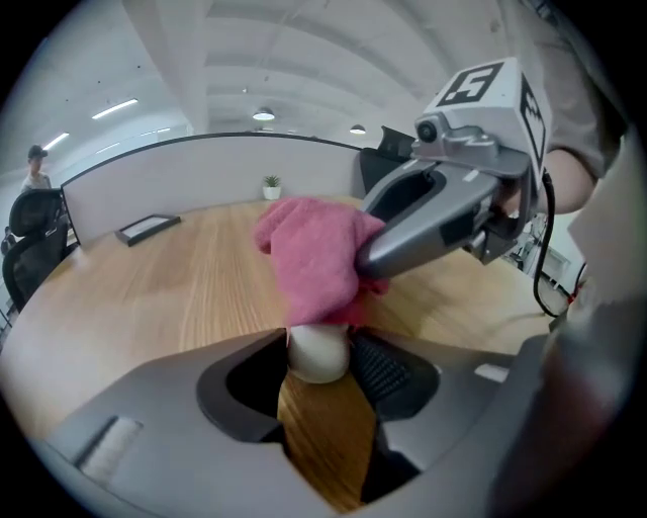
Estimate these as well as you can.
The fan seen at (x=319, y=357) is at a depth of 82 millimeters.
The range from the camera to the surface at (x=241, y=297) is 142 millimeters.
The scene depth at the surface at (x=435, y=204) is 70 millimeters.
